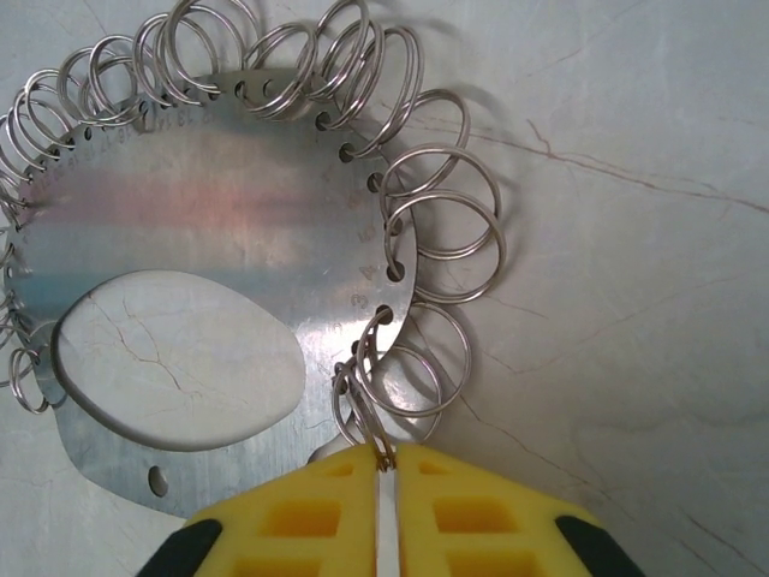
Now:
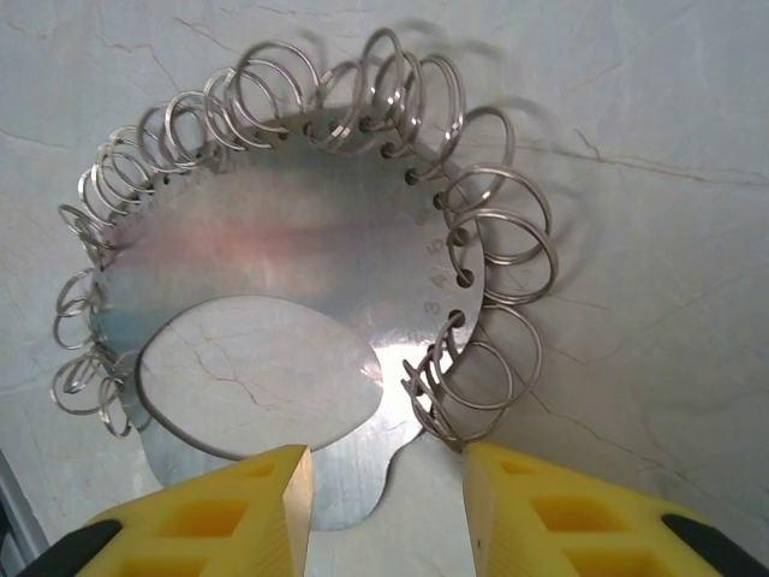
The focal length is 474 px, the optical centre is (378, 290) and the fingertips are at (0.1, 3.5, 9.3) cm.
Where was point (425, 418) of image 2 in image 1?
[347, 418]
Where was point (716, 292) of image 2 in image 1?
[657, 308]
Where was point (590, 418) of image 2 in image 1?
[519, 431]
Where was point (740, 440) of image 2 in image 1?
[666, 462]
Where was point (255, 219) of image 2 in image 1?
[181, 186]
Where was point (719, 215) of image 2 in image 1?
[667, 227]
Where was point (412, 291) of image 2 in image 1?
[340, 280]
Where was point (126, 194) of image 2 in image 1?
[45, 146]
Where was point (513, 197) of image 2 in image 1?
[462, 184]
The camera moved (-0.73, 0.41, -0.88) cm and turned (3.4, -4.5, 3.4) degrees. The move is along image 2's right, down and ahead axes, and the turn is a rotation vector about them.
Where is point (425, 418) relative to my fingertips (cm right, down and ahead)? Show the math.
Match in image 1: (347, 418)
Lens distortion: small
With the camera's turn undone = (347, 418) rotated by (-3.4, 4.5, -3.4) degrees = (393, 449)
Parallax in x = 393 − 425 = -32 px
Pixels from centre = 393 − 378 = 15 px
Depth = (focal length × move right − pixels from centre × move ahead) / parallax = (474 × (-0.73) − 15 × (-0.88)) / (-32) = (-346.02 − (-13.2)) / (-32) = -332.82 / (-32) = 10.4 cm
Right of the camera = (x − centre x) × depth / focal length = (425 − 378) × 10.4 / 474 = 1.0 cm
Down from the camera = (y − centre y) × depth / focal length = (418 − 290) × 10.4 / 474 = 2.8 cm
From the fingertips = (right, down, depth) − fingertips = (1.0, 2.8, 10.4) − (0.1, 3.5, 9.3) = (0.9, -0.7, 1.1) cm
Between the fingers? maybe
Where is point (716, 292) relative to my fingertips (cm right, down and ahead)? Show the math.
Match in image 1: (657, 308)
Lens distortion: small
With the camera's turn undone = (657, 308) rotated by (-3.4, 4.5, -3.4) degrees = (712, 319)
Parallax in y = 319 − 292 = 27 px
Pixels from centre = 319 − 290 = 29 px
Depth = (focal length × move down − pixels from centre × move ahead) / parallax = (474 × 0.41 − 29 × (-0.88)) / 27 = (194.34 − (-25.52)) / 27 = 219.86 / 27 = 8.1 cm
Right of the camera = (x − centre x) × depth / focal length = (716 − 378) × 8.1 / 474 = 5.8 cm
Down from the camera = (y − centre y) × depth / focal length = (292 − 290) × 8.1 / 474 = 0.0 cm
From the fingertips = (right, down, depth) − fingertips = (5.8, 0.0, 8.1) − (0.1, 3.5, 9.3) = (5.7, -3.5, -1.2) cm
Between the fingers? no
